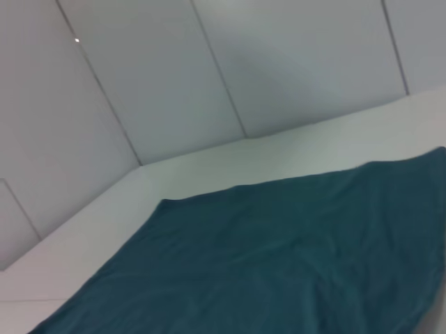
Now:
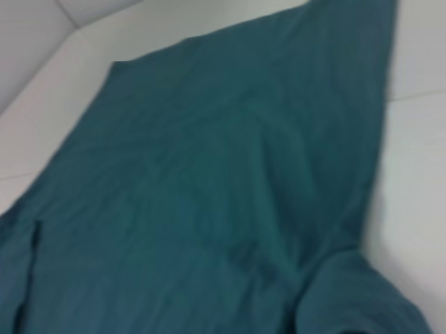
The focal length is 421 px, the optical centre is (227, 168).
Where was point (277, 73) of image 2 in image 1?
[328, 228]
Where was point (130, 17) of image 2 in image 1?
[186, 161]
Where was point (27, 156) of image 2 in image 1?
[62, 279]
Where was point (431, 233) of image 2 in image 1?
out of view
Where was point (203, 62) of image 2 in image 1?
[252, 208]
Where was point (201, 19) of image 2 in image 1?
[252, 170]
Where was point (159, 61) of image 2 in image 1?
[209, 203]
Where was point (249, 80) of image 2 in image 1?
[299, 231]
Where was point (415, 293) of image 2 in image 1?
out of view
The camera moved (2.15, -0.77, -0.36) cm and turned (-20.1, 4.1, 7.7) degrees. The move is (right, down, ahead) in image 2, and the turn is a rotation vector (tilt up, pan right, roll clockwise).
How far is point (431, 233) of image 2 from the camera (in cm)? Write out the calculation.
In image 1: out of view, so can't triangulate
Depth ≈ 29.7 cm
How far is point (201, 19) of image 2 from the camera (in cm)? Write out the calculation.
In image 1: (252, 170)
Lens distortion: small
Without the rotation = (252, 170) rotated by (20.1, -4.1, -7.7) degrees = (212, 15)
Parallax in x = 212 - 201 = 11 px
Pixels from centre = 212 - 227 = -15 px
Depth = (focal length * move right - pixels from centre * move ahead) / parallax = (421 * 2.15 - (-15) * (-0.36)) / 11 = (905.15 - 5.4) / 11 = 899.75 / 11 = 81.8 cm
